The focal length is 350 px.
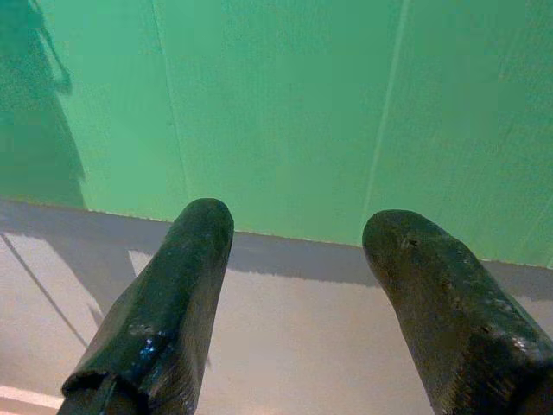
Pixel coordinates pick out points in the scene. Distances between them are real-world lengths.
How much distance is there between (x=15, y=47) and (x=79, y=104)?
0.134 ft

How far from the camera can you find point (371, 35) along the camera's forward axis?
0.524 ft

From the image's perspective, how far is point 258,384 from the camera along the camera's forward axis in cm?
43.3

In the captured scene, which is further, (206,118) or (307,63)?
(206,118)

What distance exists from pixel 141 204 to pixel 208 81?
0.111 m

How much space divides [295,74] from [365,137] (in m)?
0.050

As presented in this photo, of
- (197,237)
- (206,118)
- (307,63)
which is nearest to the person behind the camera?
(197,237)

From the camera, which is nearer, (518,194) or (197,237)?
(197,237)

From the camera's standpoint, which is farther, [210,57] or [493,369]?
[210,57]

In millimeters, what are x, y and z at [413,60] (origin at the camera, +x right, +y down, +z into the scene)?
(64, -67, 163)

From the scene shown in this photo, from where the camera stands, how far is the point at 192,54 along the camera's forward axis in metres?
0.179

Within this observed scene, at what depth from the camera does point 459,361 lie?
6.1cm

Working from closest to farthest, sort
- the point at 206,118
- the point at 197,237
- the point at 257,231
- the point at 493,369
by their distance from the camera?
the point at 493,369 → the point at 197,237 → the point at 206,118 → the point at 257,231

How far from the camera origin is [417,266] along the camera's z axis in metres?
0.073

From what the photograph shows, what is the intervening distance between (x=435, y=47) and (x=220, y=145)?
12.3cm

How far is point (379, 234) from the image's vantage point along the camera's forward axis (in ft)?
0.298

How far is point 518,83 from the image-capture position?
16.1 centimetres

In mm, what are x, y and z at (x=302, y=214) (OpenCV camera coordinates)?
(17, 7, 228)

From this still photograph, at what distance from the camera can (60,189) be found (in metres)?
0.261

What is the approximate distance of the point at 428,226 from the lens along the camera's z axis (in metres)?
0.081

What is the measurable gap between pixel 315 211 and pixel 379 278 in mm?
129

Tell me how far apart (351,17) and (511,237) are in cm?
15.9

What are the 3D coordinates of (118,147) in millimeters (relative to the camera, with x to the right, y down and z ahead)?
(-102, -36, 225)
